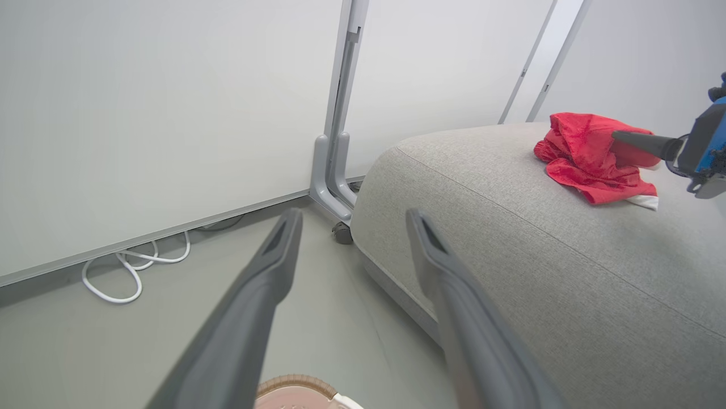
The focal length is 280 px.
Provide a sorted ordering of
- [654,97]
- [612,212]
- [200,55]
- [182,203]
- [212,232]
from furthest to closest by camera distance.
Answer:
[654,97]
[212,232]
[182,203]
[200,55]
[612,212]

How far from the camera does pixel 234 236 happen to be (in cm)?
69.7

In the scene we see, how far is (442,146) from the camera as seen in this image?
49.3 centimetres

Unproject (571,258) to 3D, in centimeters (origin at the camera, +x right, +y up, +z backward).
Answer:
(24.3, -7.2, -31.7)

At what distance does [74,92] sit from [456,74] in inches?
39.87

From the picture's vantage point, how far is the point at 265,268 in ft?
0.255

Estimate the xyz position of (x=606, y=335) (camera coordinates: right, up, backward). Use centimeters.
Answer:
(26.3, -15.0, -28.6)

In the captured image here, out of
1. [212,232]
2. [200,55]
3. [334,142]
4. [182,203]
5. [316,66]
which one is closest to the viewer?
[200,55]

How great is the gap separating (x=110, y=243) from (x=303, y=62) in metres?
0.522

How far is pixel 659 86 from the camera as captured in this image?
96.9 cm

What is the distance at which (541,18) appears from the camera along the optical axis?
117.0cm

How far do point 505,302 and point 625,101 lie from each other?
1.215 m

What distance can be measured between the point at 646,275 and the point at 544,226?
110 mm

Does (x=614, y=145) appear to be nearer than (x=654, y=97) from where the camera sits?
Yes

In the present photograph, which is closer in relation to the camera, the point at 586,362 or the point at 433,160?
the point at 586,362

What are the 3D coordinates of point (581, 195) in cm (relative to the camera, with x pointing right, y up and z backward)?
(31.0, 0.1, -38.5)

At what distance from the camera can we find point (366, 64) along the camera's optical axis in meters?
0.713

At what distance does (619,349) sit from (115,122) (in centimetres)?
73.3

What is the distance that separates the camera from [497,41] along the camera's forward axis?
3.436 ft

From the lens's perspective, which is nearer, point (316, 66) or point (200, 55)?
point (200, 55)

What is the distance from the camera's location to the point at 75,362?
400 mm

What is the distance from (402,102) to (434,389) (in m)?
0.761

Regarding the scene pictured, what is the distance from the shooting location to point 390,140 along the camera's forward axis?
0.956m
